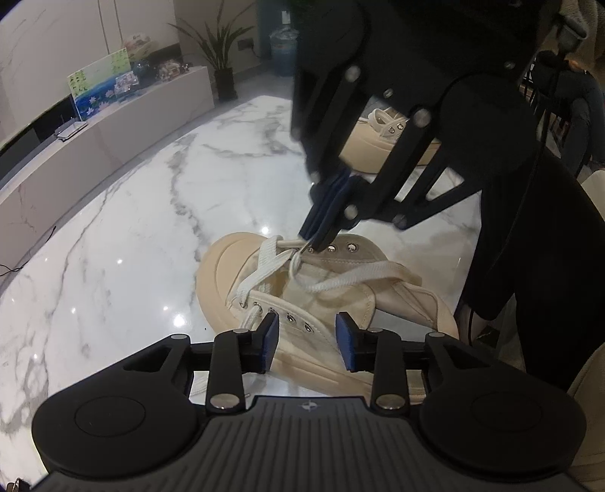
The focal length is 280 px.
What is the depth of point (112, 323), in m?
0.26
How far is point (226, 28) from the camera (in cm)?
128.0
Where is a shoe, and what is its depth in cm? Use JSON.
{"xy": [248, 275], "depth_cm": 20.9}
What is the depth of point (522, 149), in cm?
7.6
